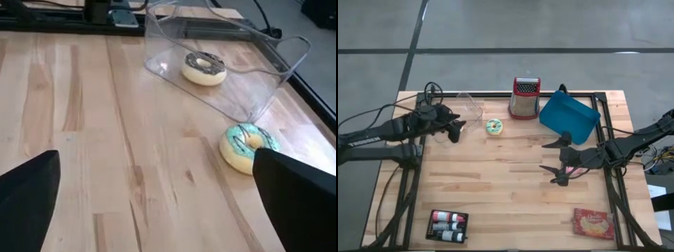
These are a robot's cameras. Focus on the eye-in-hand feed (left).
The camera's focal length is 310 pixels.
The distance from the camera to the chocolate-iced doughnut located at [203, 66] is 0.510 m.
The distance from the camera to pixel [40, 45] is 0.559 m.
The distance from the camera to pixel [324, 30] is 3.346 m.
The distance from the camera to pixel [210, 104] is 0.532 m.
The distance from the camera to pixel [111, 16] is 0.649 m.
The distance from the camera to pixel [0, 145] is 0.377 m.
Judging by eye, pixel [56, 147] is 0.394 m from the camera.
From where the picture was taken, pixel [222, 237] is about 0.357 m away.
